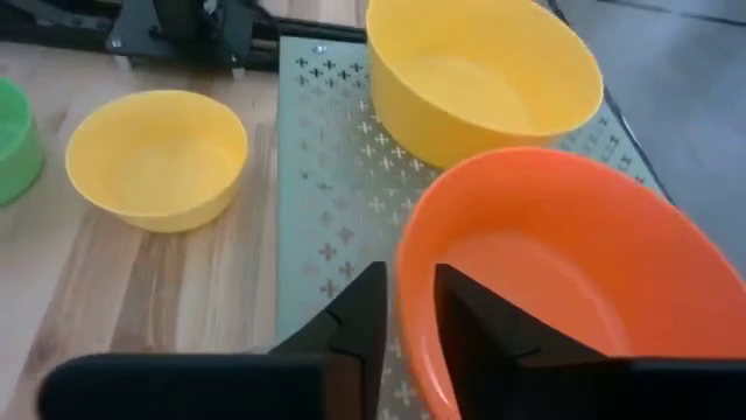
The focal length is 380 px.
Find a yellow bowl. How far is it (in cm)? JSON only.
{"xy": [156, 156], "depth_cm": 31.3}
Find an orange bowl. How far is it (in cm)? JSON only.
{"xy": [540, 221], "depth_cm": 16.4}
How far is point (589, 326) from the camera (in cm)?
15.5
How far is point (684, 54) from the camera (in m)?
1.764
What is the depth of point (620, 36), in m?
1.735
